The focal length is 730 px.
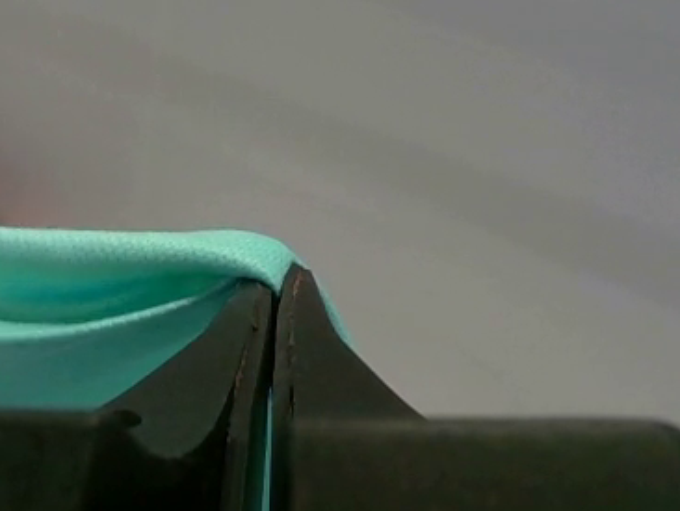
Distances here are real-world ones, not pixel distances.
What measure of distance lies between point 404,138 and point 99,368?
66.0cm

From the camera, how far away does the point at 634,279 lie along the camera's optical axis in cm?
75.5

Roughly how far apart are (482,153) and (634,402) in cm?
32.3

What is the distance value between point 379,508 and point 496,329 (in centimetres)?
82.8

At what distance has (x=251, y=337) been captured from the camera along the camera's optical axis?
105 millimetres

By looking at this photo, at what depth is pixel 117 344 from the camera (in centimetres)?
14.3

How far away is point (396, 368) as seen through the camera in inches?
35.94

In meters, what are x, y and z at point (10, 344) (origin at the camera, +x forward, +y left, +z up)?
(0.144, 0.066, -0.018)

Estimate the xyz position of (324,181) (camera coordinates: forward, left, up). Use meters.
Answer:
(0.836, 0.019, 0.086)

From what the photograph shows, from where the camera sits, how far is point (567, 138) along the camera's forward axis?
71.6cm

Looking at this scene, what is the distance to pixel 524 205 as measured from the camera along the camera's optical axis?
0.76 m

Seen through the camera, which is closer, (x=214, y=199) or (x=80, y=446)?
(x=80, y=446)

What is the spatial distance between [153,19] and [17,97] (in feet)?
0.85

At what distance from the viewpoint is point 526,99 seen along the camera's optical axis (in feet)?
2.34

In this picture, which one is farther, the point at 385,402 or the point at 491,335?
the point at 491,335

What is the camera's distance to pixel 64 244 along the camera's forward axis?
13.9cm

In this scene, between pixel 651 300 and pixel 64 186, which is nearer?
pixel 651 300

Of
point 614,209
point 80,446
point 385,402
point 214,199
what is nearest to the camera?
point 80,446

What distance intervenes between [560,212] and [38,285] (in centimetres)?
67.4

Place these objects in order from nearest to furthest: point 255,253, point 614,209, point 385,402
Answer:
1. point 385,402
2. point 255,253
3. point 614,209

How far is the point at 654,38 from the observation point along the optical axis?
2.127ft

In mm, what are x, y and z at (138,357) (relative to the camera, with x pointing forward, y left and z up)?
(144, 40, -20)

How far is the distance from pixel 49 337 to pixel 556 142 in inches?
25.63
